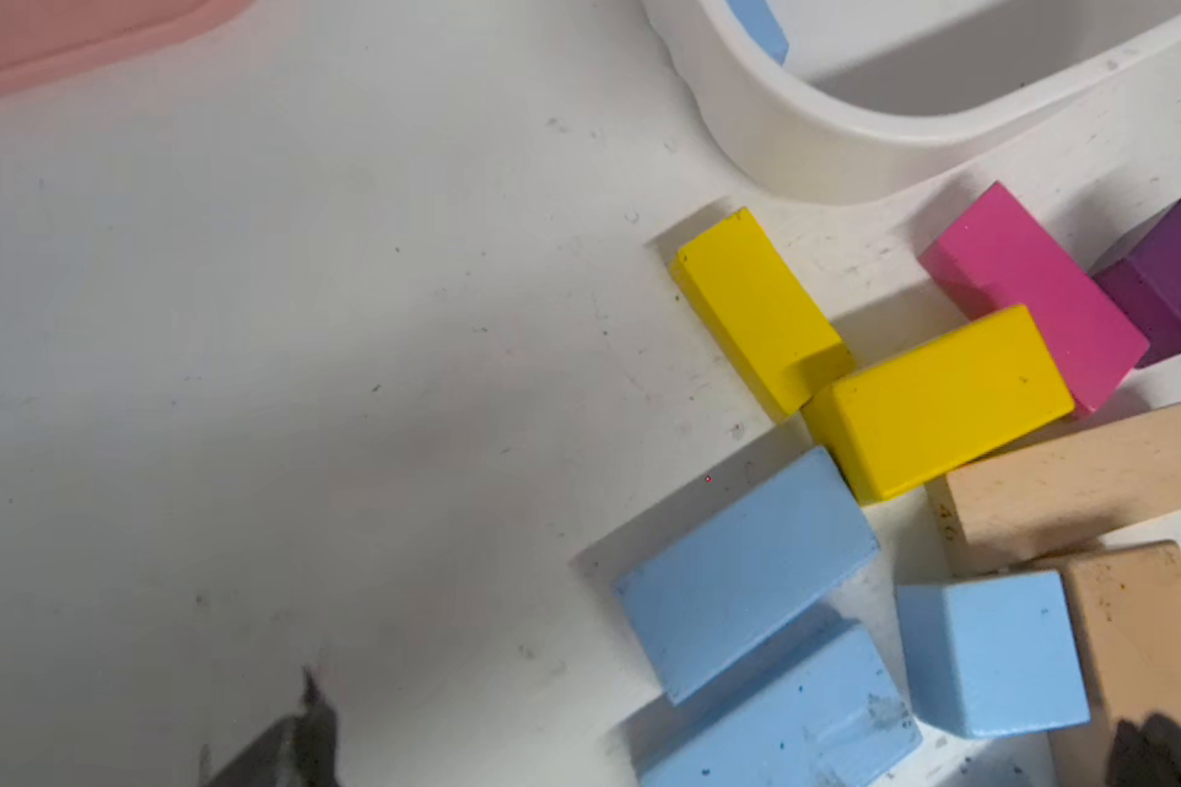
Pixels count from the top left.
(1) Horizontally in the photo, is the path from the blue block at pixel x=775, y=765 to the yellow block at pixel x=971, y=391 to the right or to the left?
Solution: Right
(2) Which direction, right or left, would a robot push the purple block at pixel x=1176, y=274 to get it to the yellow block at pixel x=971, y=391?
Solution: Left
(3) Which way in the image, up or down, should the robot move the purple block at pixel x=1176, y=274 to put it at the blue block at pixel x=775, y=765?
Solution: Down
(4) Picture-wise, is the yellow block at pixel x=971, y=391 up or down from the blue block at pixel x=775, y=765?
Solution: Up
